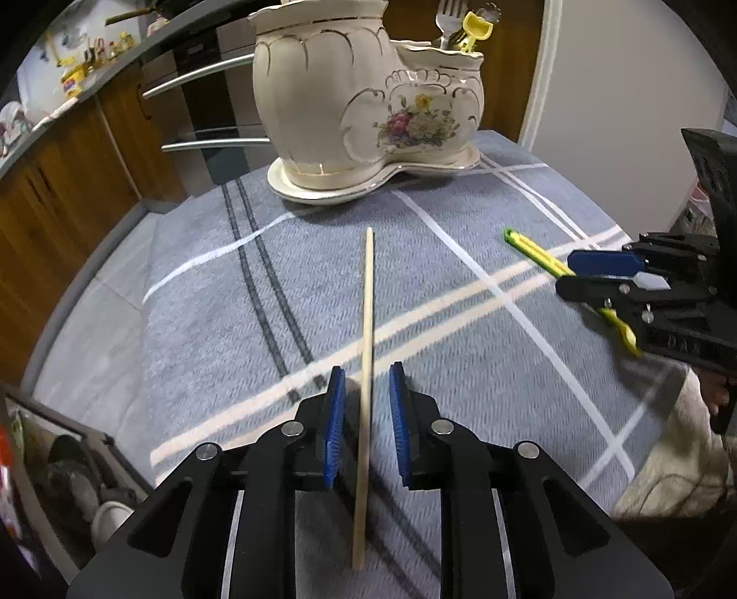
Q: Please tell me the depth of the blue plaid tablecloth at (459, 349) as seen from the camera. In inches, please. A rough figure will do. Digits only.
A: 6
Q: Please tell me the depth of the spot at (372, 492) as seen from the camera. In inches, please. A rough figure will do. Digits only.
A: 4
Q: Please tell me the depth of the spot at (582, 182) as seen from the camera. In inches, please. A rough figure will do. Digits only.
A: 11
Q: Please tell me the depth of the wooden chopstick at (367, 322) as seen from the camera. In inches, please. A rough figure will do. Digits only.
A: 6
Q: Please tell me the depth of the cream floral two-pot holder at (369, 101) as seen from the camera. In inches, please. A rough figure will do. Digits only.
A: 5
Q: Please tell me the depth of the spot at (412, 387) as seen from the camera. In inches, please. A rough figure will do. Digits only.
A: 5
